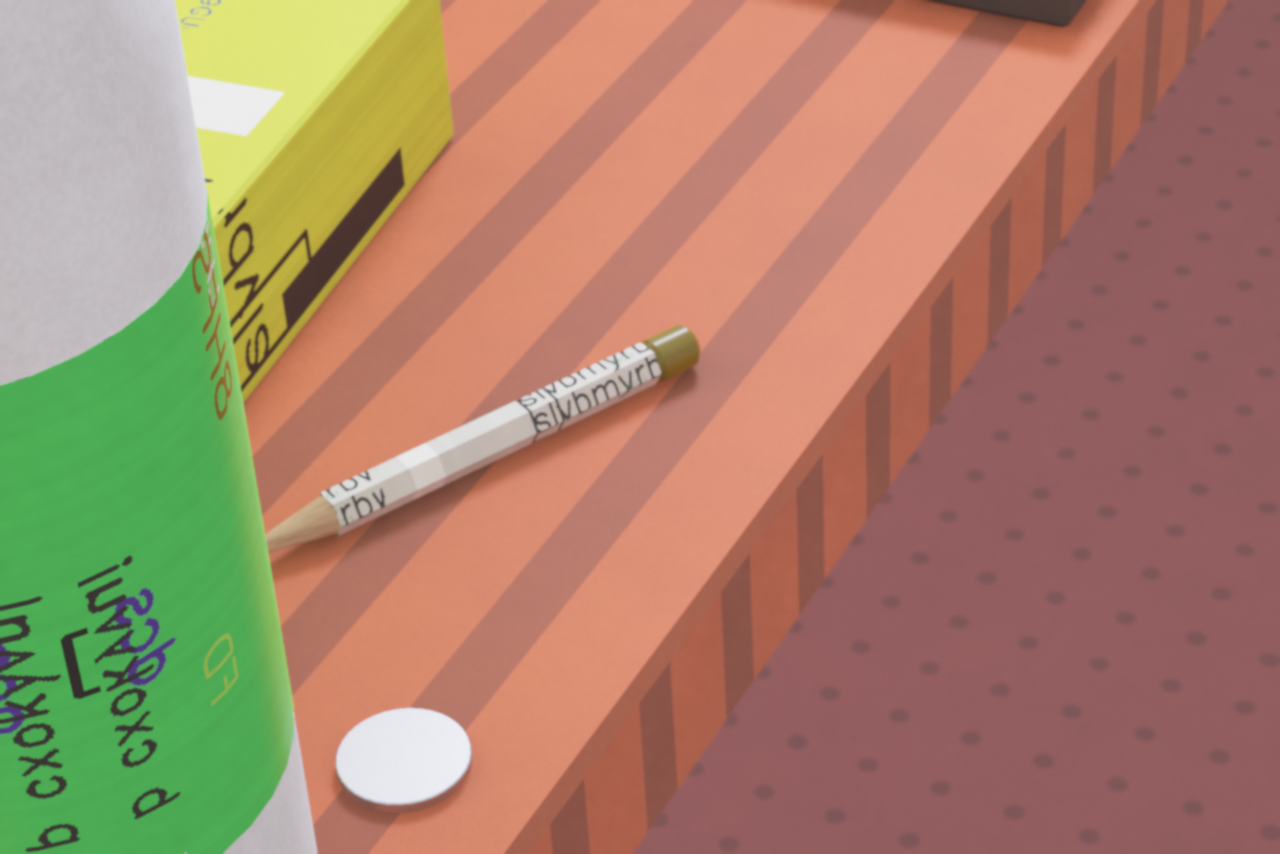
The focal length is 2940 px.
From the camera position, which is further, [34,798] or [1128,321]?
[1128,321]

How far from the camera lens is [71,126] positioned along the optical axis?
0.279m

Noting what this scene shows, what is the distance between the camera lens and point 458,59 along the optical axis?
556mm

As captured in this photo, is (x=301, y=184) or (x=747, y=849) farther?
(x=747, y=849)

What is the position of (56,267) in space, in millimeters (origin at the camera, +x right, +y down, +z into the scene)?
(-56, -15, 284)

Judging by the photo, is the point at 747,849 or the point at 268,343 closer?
the point at 268,343

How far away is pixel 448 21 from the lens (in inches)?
22.34

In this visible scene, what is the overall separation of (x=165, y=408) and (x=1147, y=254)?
5.821 ft

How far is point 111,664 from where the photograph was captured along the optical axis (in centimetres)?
31.4

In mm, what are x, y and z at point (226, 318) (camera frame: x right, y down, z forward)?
(-45, -12, 320)

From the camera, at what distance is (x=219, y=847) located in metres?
0.339

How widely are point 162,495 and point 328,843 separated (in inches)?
3.96

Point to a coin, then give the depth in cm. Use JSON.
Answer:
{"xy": [403, 760], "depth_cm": 40.5}

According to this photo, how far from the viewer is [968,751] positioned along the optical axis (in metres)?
1.656

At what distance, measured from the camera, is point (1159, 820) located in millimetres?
1607

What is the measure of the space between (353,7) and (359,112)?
21mm

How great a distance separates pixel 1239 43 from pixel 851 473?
1.842 metres

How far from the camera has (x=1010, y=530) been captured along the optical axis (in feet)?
5.924
